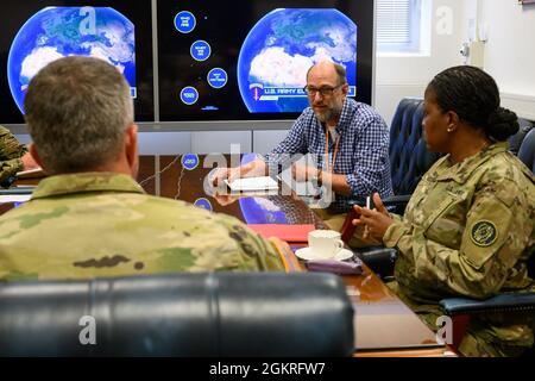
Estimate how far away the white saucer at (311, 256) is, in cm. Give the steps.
Edge pixels: (294, 253), (353, 254)
True size ≈ 15.8 cm
Size in pixels = √((353 - 294)² + (254 - 253)²) = 59 px
Focal length ≈ 720 px
Distance = focal length × true size / size in pixels = 720 × 15.8 / 59 = 192.8 cm
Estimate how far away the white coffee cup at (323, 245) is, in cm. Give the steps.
Edge pixels: (308, 244), (342, 244)
True size ≈ 9.2 cm
Size in pixels = 342 - 308 = 34 px
Distance = focal length × true size / size in pixels = 720 × 9.2 / 34 = 194.8 cm
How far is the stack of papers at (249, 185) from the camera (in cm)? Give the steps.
Edge pixels: (226, 184), (277, 182)
True size ≈ 21.3 cm
Size in pixels = √((277 - 226)² + (184 - 182)²) = 51 px
Distance = focal length × true size / size in pixels = 720 × 21.3 / 51 = 300.7 cm
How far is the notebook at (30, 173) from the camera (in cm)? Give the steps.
Edge pixels: (17, 177), (43, 171)
True size ≈ 12.6 cm
Size in pixels = √((43 - 17)² + (177 - 171)²) = 27 px
Distance = focal length × true size / size in pixels = 720 × 12.6 / 27 = 336.0 cm
